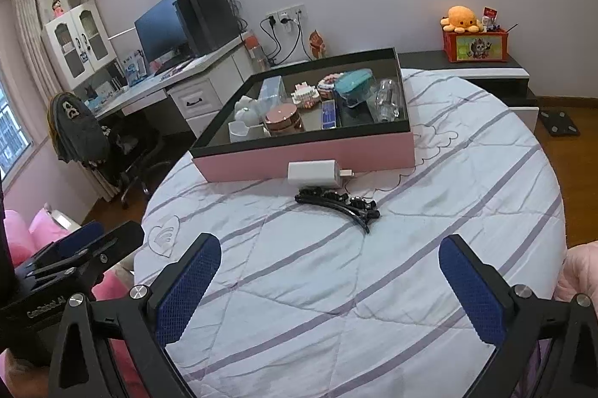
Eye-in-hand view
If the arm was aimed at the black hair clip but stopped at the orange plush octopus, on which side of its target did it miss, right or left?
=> Right.
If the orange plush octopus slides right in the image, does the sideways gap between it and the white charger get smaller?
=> No.
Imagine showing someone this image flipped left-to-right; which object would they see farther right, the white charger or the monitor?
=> The monitor.
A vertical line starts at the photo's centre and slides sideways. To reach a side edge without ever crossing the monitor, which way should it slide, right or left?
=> Right.
